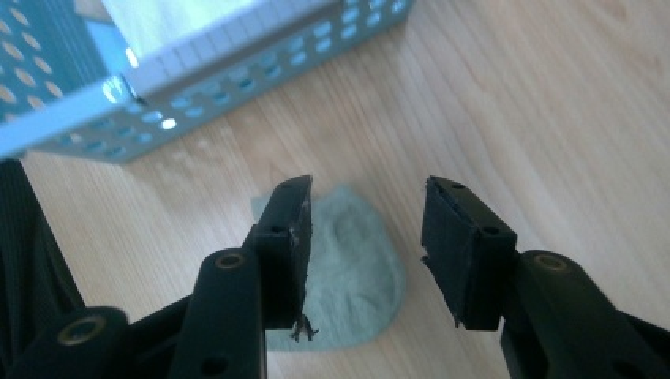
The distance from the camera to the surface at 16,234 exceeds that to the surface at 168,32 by 4.9 cm.
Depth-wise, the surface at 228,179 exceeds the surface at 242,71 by 3.3 cm.
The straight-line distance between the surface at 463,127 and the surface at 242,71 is 12.4 cm.
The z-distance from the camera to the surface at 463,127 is 19.6 cm.
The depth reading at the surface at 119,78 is 11.4 cm.
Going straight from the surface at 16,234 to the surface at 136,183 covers 10.5 cm.
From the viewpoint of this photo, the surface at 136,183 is 19.4 cm away.
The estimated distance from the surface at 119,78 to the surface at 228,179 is 8.7 cm.
